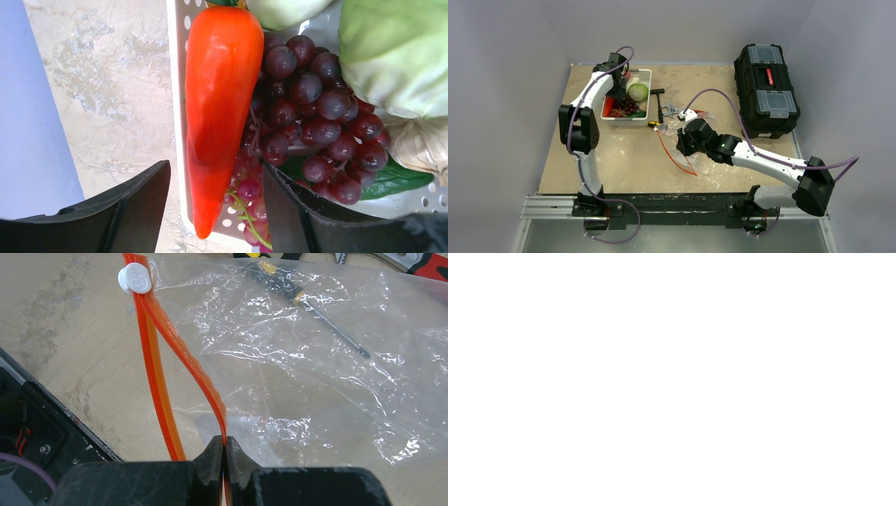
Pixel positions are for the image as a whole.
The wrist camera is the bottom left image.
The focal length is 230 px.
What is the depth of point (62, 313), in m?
0.371
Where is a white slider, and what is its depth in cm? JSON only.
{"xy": [135, 279], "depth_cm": 11.4}
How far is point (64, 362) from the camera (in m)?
0.360
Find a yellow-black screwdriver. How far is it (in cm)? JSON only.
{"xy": [310, 308], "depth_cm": 26.9}
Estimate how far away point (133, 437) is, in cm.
31.6
